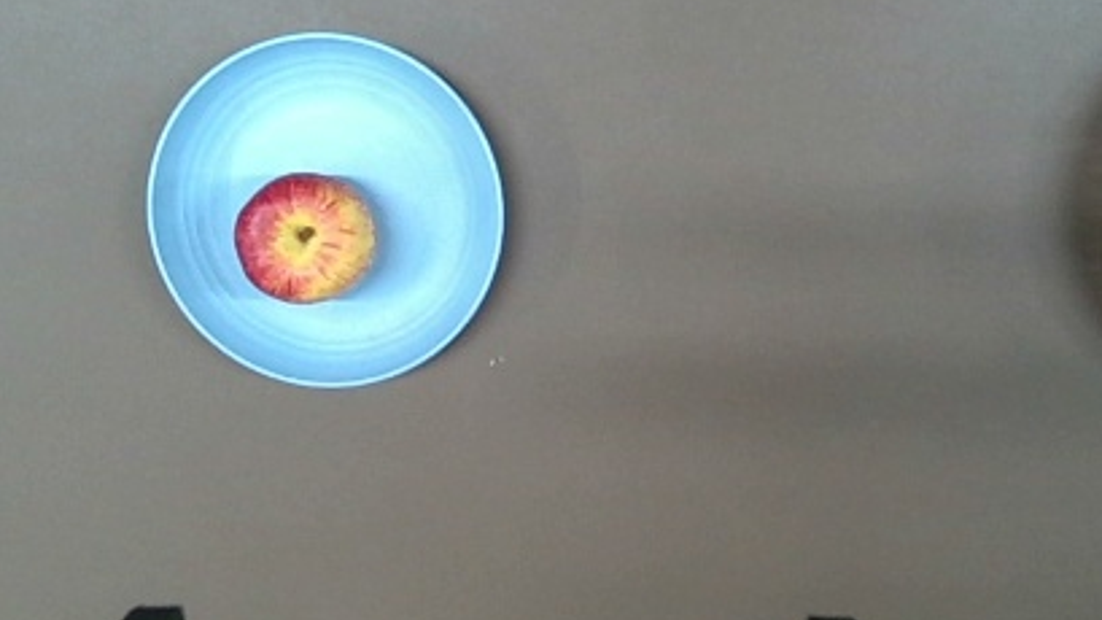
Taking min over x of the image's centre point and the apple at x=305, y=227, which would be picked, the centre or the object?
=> the object
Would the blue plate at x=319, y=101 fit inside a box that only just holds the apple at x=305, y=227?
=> no
